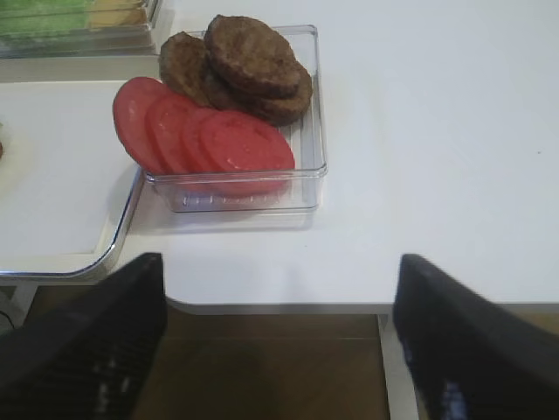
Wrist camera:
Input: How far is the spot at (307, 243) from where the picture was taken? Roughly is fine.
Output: 12 inches
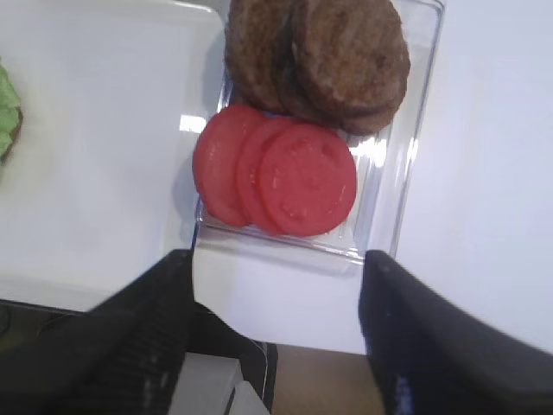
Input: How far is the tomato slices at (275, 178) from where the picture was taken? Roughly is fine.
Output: 11 inches
